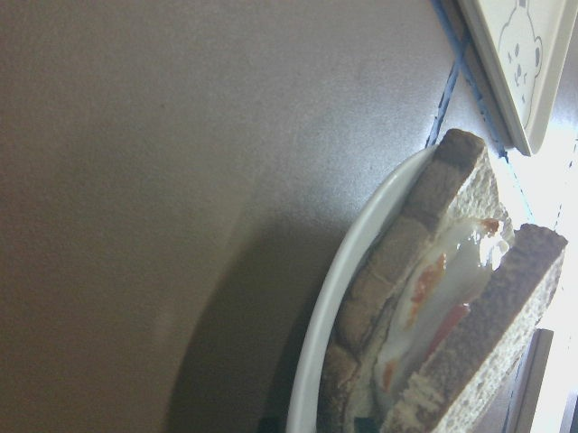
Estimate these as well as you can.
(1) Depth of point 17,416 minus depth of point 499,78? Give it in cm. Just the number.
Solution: -18.2
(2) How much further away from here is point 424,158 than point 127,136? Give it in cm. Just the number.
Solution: 5.3
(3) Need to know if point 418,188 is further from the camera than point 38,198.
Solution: Yes
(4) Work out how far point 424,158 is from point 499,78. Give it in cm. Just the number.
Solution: 16.4
